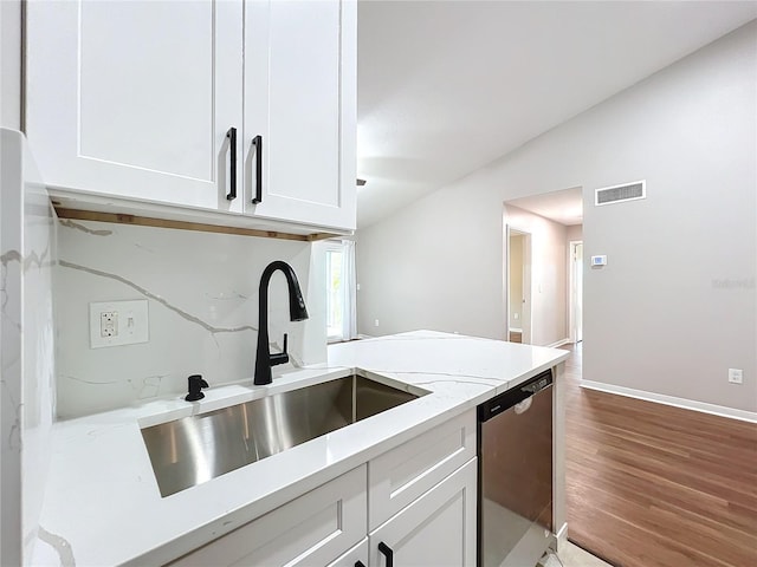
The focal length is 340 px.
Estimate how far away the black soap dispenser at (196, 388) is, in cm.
97.9
